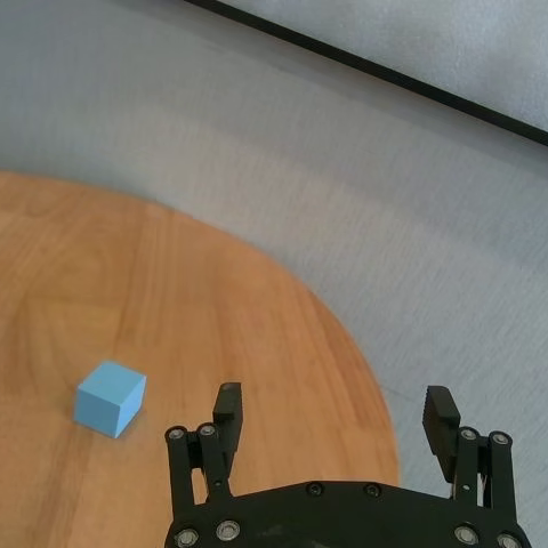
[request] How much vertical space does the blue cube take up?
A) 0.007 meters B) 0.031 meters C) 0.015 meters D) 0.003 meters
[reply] B
